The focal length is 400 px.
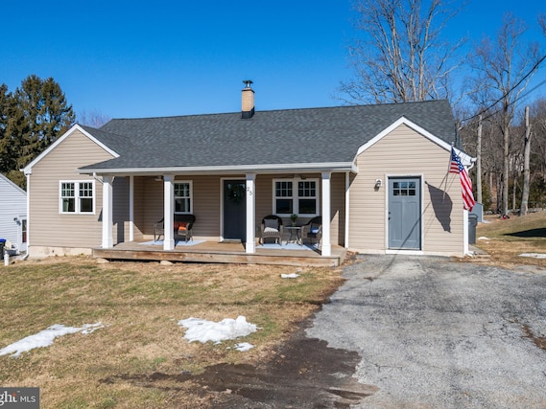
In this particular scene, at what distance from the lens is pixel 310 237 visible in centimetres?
1147

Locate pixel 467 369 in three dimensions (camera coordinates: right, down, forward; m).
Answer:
(1.96, 1.66, 4.00)

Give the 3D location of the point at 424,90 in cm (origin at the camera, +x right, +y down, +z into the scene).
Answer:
(952, -717, 2500)

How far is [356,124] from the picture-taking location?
13155mm

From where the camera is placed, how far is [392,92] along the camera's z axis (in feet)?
84.4

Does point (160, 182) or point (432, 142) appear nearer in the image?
point (432, 142)

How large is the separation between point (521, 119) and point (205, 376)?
42911 millimetres

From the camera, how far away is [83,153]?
1320 centimetres

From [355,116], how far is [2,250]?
57.5ft

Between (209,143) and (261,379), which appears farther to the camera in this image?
(209,143)

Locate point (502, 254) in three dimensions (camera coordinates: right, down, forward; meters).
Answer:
(6.57, 1.43, 11.37)

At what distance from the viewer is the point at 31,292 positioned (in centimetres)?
839

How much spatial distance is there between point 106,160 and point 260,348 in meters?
10.0

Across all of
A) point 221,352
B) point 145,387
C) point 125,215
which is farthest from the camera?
point 125,215

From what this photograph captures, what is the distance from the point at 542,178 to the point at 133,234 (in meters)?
38.6

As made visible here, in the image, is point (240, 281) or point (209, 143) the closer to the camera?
point (240, 281)

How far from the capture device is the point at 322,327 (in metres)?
5.47

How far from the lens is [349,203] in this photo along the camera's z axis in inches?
449

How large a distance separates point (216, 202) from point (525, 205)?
23.3 meters

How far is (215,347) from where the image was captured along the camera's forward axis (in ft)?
15.7

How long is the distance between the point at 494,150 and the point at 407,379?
41261 millimetres

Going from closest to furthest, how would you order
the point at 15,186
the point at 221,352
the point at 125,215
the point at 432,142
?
1. the point at 221,352
2. the point at 432,142
3. the point at 125,215
4. the point at 15,186

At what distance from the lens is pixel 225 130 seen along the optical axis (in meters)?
14.3
